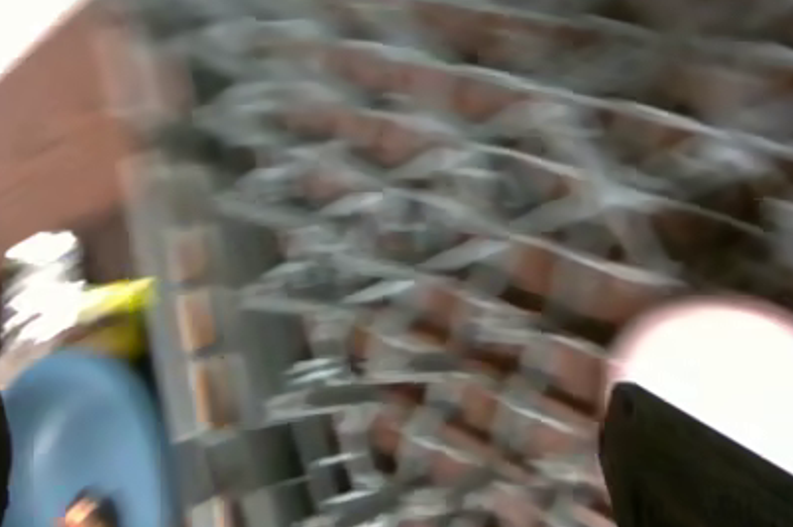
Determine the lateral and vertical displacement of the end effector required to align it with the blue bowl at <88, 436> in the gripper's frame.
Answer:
6.7 in to the left, 11.3 in down.
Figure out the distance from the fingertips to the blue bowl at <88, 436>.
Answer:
About 17.4 in.
